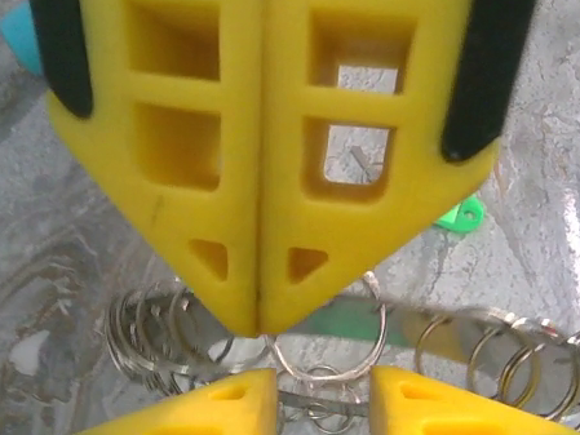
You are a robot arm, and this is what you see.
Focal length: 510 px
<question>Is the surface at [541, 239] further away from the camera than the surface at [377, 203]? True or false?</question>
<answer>True.</answer>
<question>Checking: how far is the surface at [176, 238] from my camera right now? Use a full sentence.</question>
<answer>The surface at [176, 238] appears at a camera distance of 0.064 m.</answer>
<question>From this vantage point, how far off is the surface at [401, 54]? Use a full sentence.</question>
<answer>Relative to the camera, the surface at [401, 54] sits at a depth of 0.059 m.</answer>
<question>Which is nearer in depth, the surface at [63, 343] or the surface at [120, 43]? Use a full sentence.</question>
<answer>The surface at [63, 343] and the surface at [120, 43] differ in depth, and the closer of them is the surface at [120, 43].</answer>
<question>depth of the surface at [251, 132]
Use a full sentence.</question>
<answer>The scene depth at the surface at [251, 132] is 0.056 m.</answer>
